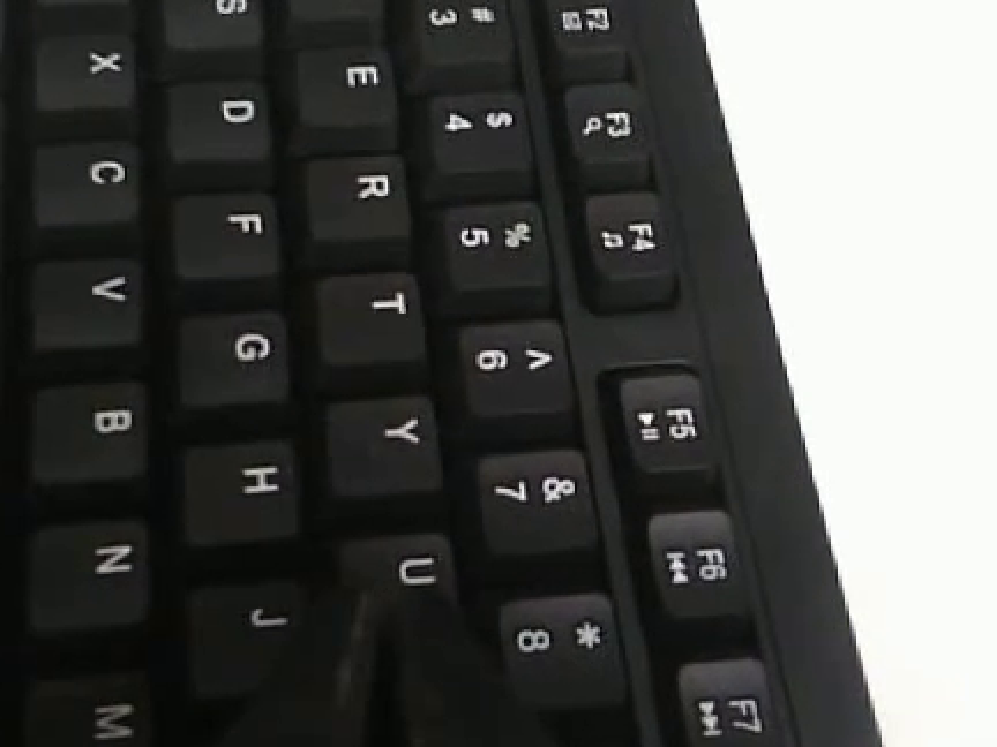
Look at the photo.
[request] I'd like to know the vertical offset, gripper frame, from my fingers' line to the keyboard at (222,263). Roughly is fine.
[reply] up by 4 cm
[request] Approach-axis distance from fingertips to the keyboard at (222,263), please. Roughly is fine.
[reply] 5 cm
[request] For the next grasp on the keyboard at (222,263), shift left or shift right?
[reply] left
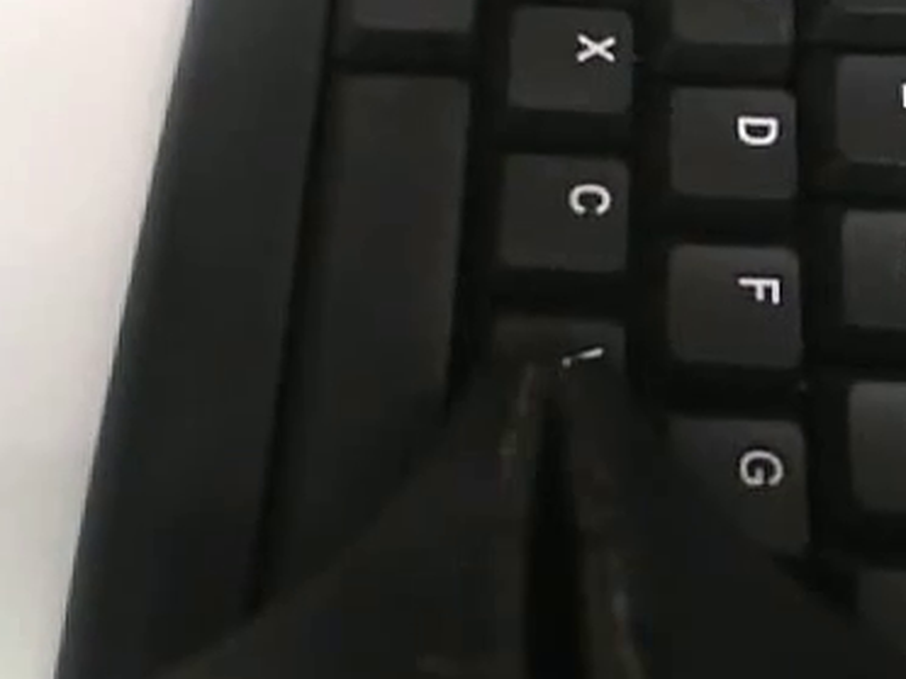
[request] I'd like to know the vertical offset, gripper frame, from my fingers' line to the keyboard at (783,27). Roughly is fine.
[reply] up by 4 cm
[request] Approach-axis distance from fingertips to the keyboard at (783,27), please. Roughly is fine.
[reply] 4 cm
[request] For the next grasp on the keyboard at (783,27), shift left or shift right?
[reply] right
